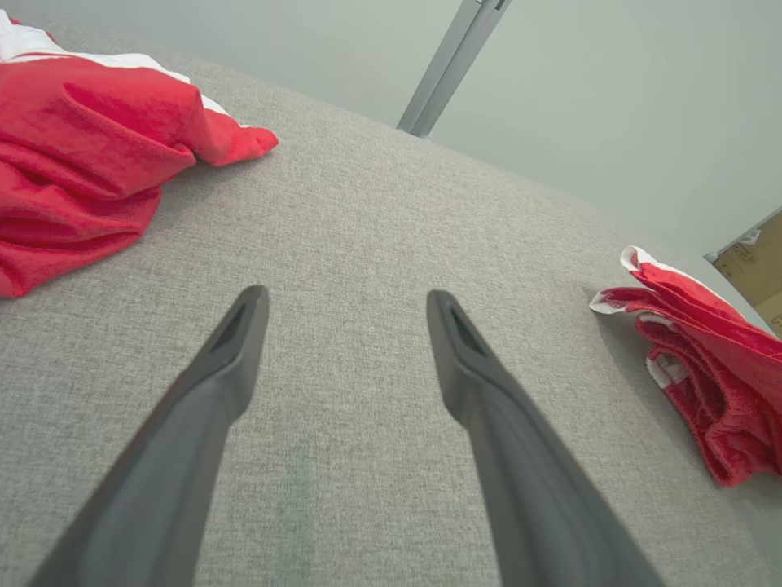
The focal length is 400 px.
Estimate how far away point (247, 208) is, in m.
0.214
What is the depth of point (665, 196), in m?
0.848
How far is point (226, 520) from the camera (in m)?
0.129
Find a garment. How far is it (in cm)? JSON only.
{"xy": [764, 408], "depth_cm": 22.4}
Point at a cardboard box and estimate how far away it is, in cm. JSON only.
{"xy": [761, 267], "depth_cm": 91.7}
